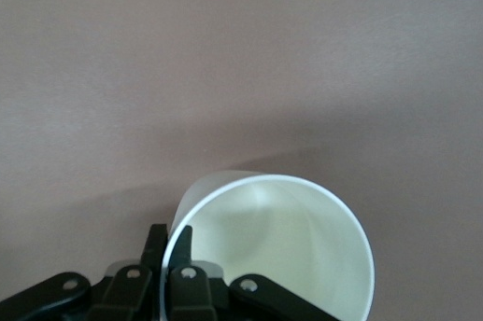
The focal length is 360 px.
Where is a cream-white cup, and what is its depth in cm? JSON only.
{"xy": [276, 226], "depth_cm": 19.7}
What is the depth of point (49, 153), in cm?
26.0
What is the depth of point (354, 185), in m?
0.273
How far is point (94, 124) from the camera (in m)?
0.262
